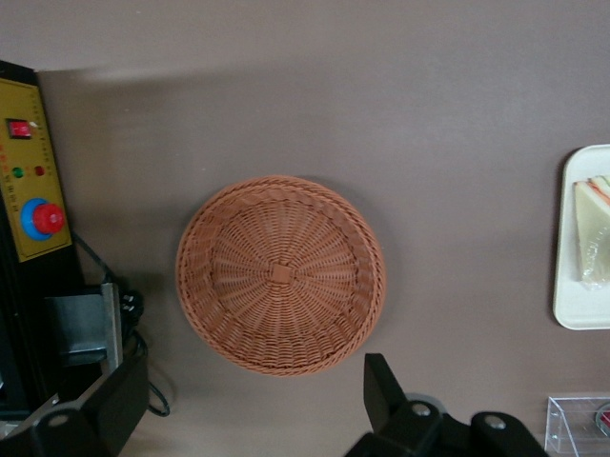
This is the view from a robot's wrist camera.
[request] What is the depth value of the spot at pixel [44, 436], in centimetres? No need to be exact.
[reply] 9
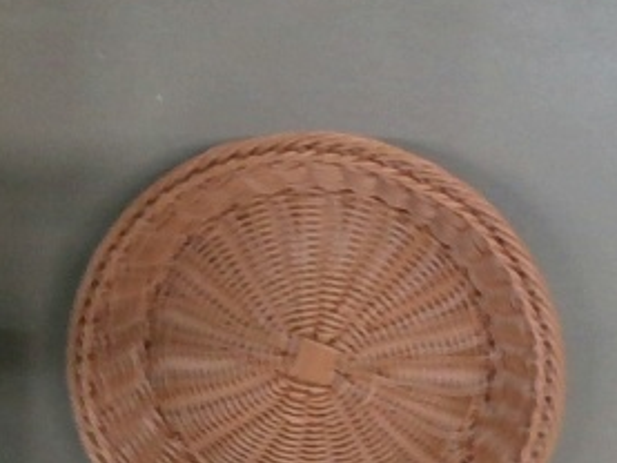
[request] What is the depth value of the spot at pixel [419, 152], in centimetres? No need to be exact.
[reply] 53
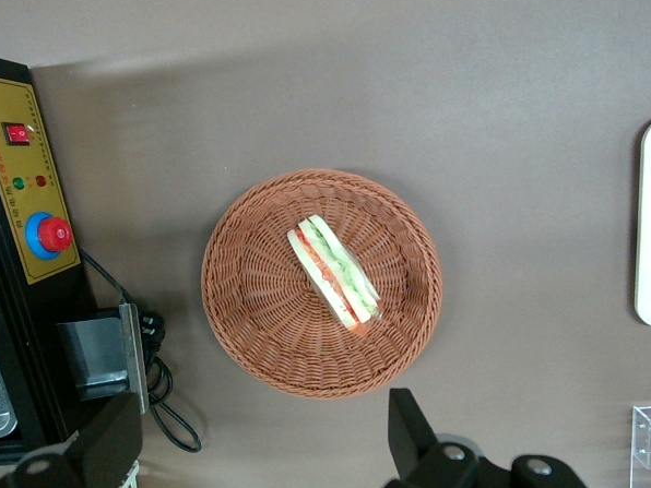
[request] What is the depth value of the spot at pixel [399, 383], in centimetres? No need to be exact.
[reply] 60
